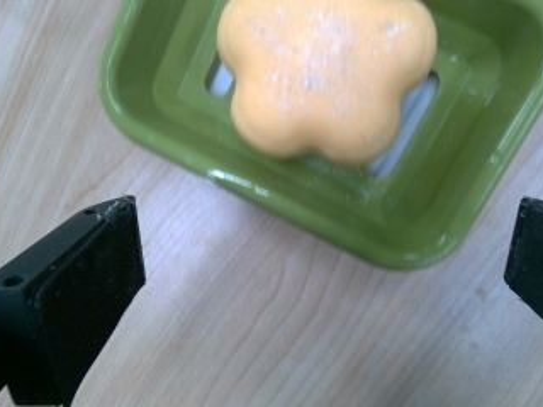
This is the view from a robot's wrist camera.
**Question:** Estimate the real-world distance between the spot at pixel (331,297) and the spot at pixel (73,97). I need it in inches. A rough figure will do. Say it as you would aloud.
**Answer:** Five inches.

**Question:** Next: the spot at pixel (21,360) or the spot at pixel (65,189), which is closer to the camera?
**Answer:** The spot at pixel (21,360).

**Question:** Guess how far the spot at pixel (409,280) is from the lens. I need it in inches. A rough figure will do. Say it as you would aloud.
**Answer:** Six inches.

